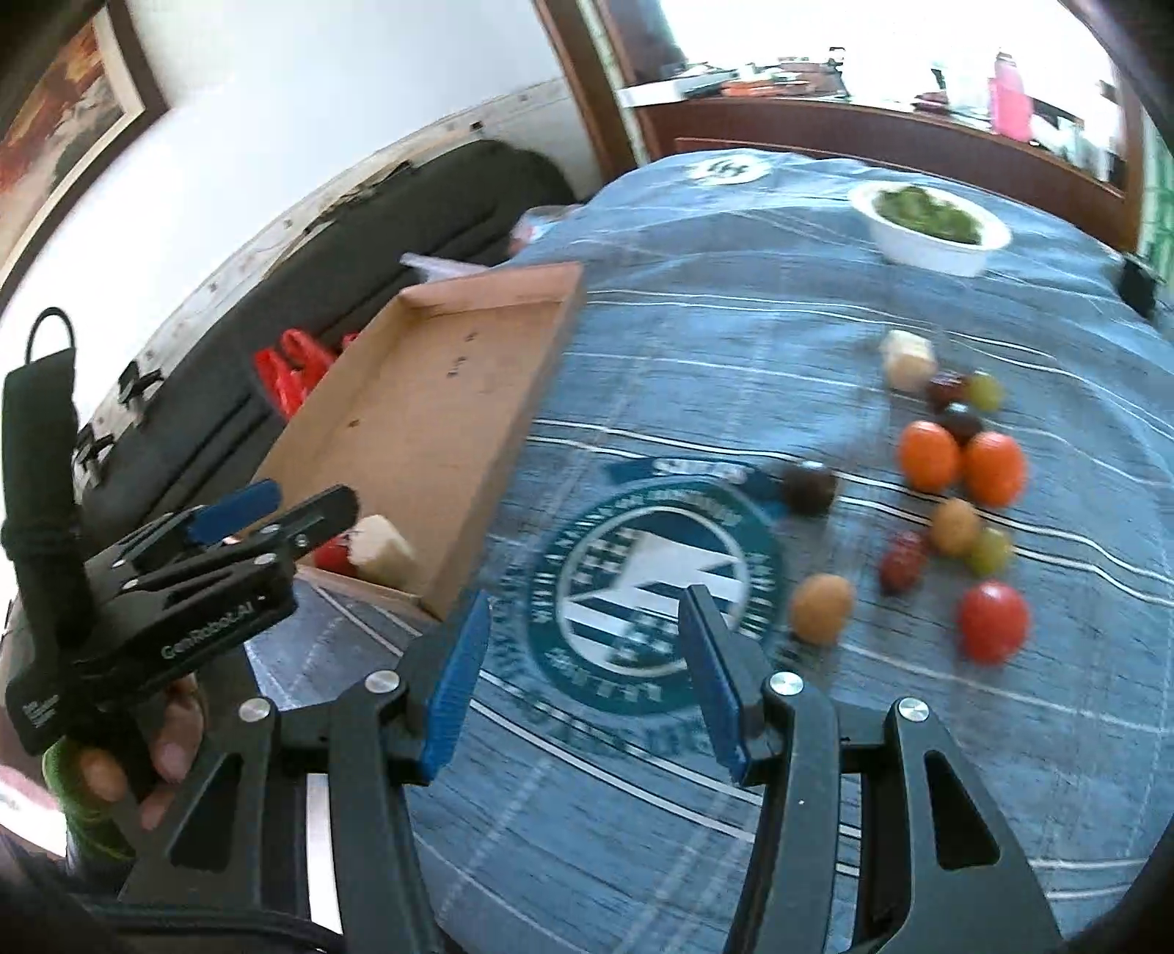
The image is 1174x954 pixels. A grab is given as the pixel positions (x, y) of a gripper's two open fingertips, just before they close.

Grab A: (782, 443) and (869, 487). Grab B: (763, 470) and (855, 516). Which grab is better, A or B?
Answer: B

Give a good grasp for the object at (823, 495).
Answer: [[762, 486], [850, 504]]

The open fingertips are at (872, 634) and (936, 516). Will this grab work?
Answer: No

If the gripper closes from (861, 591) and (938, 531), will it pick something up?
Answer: No

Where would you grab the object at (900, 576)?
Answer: [[864, 542], [936, 592]]

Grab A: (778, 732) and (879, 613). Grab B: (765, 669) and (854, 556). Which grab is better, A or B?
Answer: B

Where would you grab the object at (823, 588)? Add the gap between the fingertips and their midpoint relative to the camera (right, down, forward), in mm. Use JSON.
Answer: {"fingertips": [[770, 594], [867, 634]], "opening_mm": 46, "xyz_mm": [95, 52, 157]}

